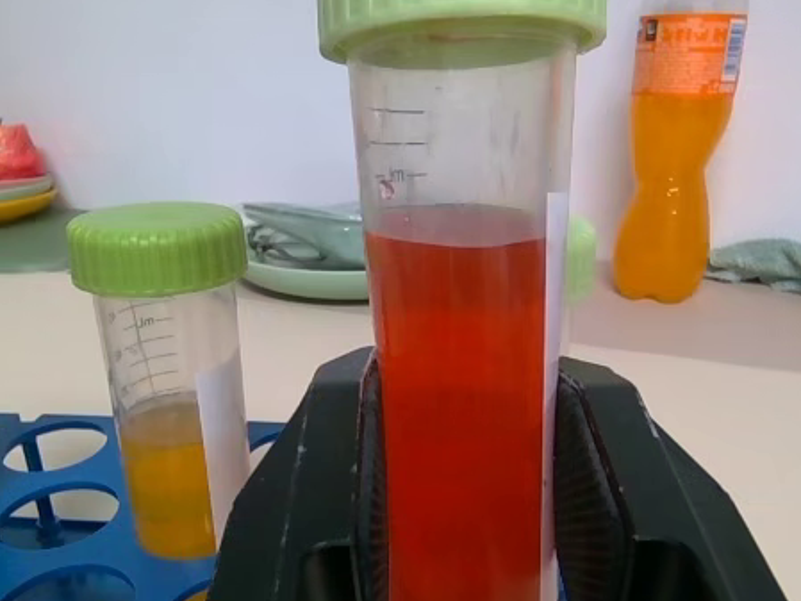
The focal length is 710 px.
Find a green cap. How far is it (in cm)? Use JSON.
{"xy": [175, 246], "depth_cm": 12.5}
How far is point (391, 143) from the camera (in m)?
0.081
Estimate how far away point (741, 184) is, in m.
0.517
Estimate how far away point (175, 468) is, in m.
0.146
